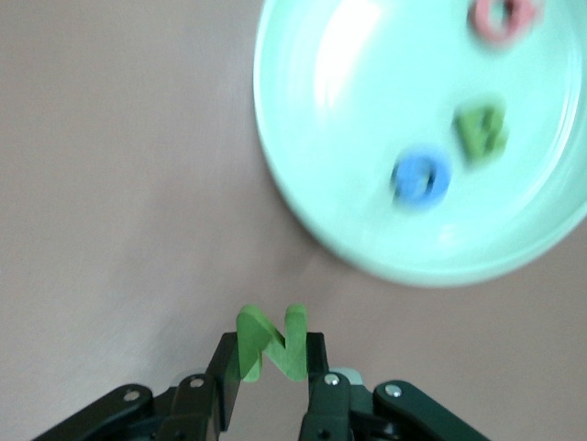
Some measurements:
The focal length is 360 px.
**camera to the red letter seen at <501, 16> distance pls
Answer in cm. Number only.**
18.9

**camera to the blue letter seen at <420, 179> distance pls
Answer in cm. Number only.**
19.6

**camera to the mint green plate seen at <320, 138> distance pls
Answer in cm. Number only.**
19.5

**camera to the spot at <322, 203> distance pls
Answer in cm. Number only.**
19.1

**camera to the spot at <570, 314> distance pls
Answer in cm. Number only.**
22.8

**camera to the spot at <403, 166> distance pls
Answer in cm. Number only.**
19.5

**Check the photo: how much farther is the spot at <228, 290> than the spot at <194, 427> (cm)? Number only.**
12.3

